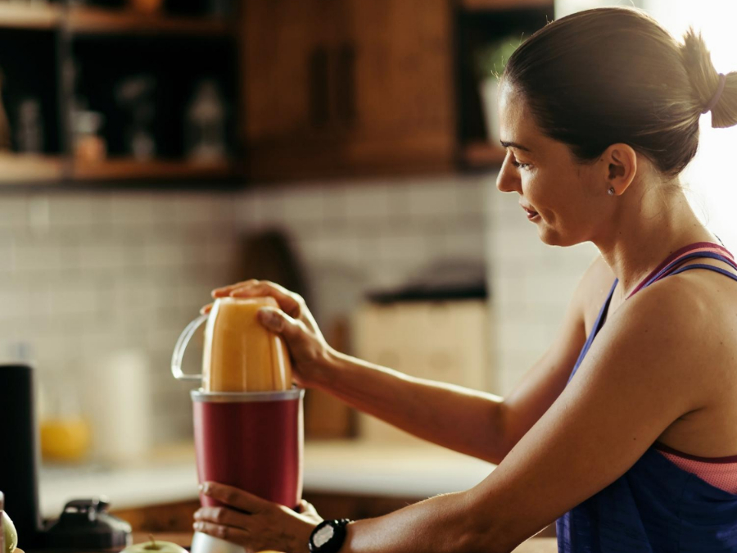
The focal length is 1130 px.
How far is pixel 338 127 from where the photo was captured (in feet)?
11.2

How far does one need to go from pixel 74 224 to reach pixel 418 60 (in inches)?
45.8

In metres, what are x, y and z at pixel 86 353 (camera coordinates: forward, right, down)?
(3.52, -0.88, 0.24)

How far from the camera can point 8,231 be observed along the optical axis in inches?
130

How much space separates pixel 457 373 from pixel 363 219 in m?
0.64

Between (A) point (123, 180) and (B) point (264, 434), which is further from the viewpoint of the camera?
(A) point (123, 180)

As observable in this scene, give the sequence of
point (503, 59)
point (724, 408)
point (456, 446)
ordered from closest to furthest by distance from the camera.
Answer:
point (724, 408), point (456, 446), point (503, 59)

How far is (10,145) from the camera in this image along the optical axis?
10.5 feet

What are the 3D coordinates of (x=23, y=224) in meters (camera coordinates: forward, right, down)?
(3.34, -1.02, -0.15)

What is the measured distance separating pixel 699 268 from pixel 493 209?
6.39 ft

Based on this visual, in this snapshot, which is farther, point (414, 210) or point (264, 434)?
point (414, 210)

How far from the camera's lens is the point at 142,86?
3555 mm

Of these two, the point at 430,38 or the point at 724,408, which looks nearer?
the point at 724,408

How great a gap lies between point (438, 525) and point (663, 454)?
29 centimetres

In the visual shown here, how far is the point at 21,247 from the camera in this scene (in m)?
3.34

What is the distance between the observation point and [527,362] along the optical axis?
3.26 metres

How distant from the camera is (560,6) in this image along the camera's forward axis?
3164mm

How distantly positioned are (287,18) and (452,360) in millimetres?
1165

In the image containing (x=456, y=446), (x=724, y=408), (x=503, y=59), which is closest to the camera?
(x=724, y=408)

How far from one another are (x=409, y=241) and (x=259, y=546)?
2257mm

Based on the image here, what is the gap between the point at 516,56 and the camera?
146cm

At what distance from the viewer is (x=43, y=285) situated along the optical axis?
11.1 feet

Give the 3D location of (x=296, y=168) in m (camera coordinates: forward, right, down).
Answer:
(3.47, -0.22, -0.33)
